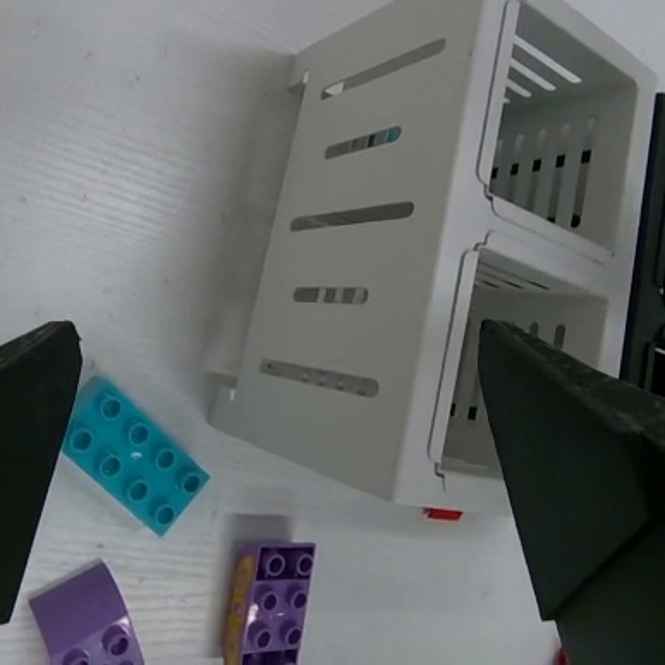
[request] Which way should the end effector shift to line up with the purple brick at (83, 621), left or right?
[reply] left
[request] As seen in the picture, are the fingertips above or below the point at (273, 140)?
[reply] below
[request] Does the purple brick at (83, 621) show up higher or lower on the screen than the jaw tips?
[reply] lower
